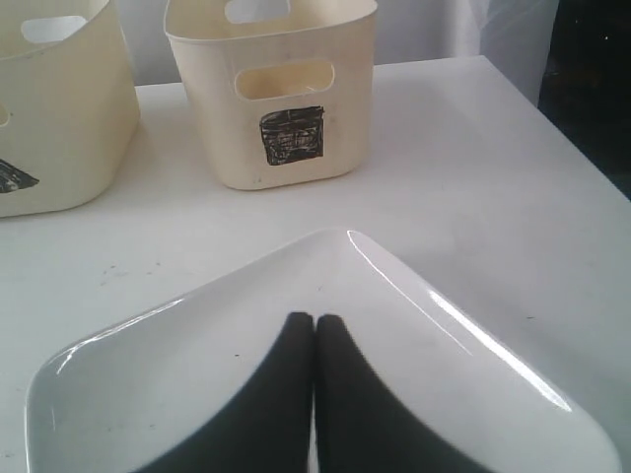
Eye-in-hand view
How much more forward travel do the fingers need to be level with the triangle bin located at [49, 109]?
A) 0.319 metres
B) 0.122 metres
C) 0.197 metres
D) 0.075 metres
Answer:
A
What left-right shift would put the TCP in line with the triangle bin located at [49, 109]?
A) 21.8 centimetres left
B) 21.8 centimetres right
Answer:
A
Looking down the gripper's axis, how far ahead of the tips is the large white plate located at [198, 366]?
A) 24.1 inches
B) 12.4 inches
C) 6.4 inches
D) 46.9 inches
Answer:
C
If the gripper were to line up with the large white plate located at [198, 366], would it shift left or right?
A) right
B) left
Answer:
B
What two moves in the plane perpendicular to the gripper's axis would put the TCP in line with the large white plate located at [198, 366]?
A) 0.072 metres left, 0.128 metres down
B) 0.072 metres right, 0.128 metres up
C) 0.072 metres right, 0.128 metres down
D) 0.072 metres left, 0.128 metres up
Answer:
A
